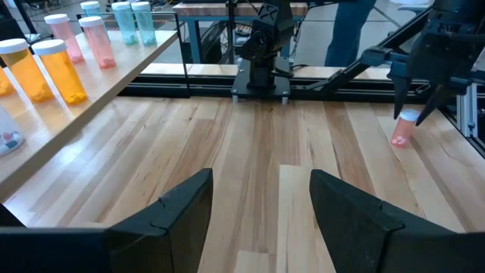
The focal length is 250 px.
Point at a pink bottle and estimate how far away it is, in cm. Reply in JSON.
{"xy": [92, 23], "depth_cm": 31.1}
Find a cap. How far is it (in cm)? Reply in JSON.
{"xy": [14, 45], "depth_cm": 23.9}
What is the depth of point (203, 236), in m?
0.089
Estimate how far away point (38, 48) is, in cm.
22.8
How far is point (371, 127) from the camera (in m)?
0.464
